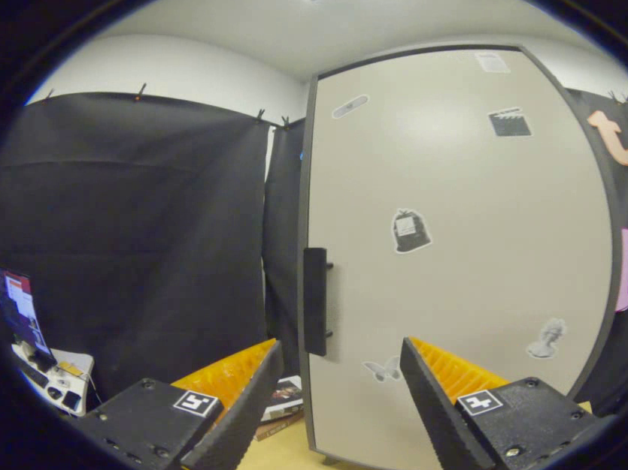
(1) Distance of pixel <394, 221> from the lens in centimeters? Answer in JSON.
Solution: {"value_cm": 25.6}
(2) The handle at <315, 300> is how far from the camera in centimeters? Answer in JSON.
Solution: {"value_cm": 28.3}
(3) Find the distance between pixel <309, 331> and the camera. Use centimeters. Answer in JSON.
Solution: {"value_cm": 28.7}
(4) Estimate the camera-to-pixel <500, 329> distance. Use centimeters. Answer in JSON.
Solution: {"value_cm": 16.8}
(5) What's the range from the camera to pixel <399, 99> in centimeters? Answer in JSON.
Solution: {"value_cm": 26.3}
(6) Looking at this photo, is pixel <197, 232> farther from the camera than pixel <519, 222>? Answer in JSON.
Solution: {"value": true}
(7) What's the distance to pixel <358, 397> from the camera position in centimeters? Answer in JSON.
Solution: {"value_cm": 25.0}
